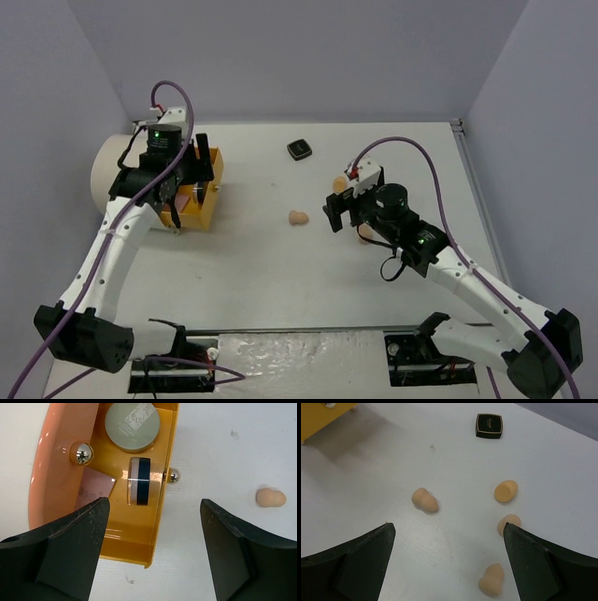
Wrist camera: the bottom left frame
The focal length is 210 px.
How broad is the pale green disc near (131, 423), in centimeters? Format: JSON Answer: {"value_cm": 7.6}
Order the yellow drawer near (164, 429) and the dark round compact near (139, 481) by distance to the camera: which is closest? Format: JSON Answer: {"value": "dark round compact"}
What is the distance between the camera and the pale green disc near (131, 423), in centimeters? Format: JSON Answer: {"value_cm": 27.9}
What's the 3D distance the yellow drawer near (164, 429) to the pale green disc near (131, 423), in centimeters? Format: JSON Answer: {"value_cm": 5.3}
